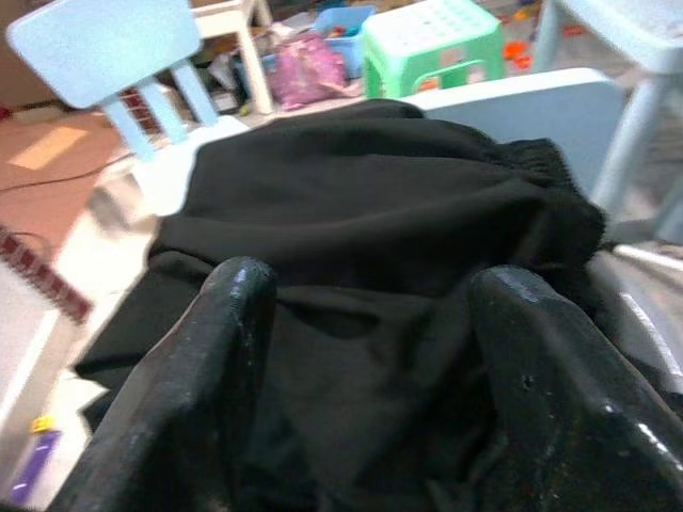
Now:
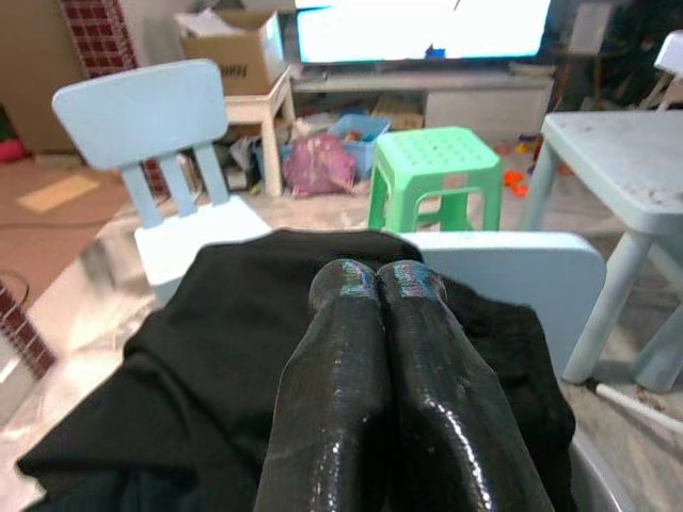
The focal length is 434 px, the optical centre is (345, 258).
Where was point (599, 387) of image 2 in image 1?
[618, 248]
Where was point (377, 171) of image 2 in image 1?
[368, 60]
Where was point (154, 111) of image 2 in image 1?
[120, 33]
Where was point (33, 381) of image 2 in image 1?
[75, 326]
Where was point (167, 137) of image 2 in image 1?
[140, 61]
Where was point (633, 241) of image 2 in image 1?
[650, 85]
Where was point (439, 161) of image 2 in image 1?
[433, 36]
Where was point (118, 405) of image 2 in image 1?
[152, 300]
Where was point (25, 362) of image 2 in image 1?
[62, 310]
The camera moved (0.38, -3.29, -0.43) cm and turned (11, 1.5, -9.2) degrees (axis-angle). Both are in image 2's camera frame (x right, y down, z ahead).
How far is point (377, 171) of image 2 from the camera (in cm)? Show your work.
In image 1: (368, 60)
Lens distortion: small
Without the rotation = (368, 60) rotated by (-11, -1.5, 9.2) degrees = (378, 158)
Parallax in y = 158 - 171 = -13 px
Pixels from centre = 158 - 258 = -100 px
Depth = (focal length * move down - pixels from centre * move ahead) / parallax = (434 * (-3.29) - (-100) * (-0.43)) / (-13) = (-1427.86 - 43) / (-13) = -1470.86 / (-13) = 113.1 cm
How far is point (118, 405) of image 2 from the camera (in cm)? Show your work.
In image 1: (152, 300)
Lens distortion: small
Without the rotation = (152, 300) rotated by (-11, -1.5, 9.2) degrees = (121, 353)
Parallax in y = 353 - 405 = -52 px
Pixels from centre = 353 - 258 = 95 px
Depth = (focal length * move down - pixels from centre * move ahead) / parallax = (434 * (-3.29) - 95 * (-0.43)) / (-52) = (-1427.86 - (-40.85)) / (-52) = -1387.01 / (-52) = 26.7 cm
